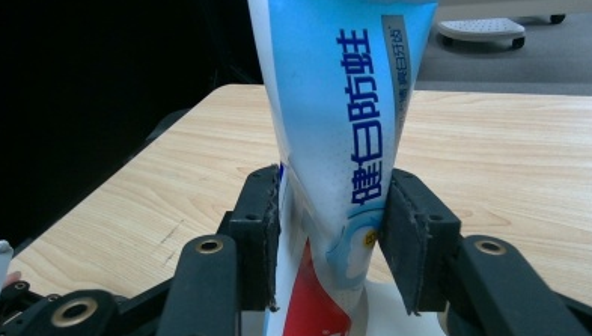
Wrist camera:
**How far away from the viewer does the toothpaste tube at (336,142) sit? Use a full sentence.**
The distance between the lens and the toothpaste tube at (336,142) is 7.6 cm.

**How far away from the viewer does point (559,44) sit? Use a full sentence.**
The distance between the lens and point (559,44) is 154.9 cm.

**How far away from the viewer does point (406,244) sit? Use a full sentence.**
The distance between the lens and point (406,244) is 7.9 cm.

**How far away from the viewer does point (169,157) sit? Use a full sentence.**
The distance between the lens and point (169,157) is 40.3 cm.

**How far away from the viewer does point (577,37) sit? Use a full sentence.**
The distance between the lens and point (577,37) is 156.2 cm.

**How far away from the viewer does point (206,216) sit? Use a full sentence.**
The distance between the lens and point (206,216) is 30.9 cm.

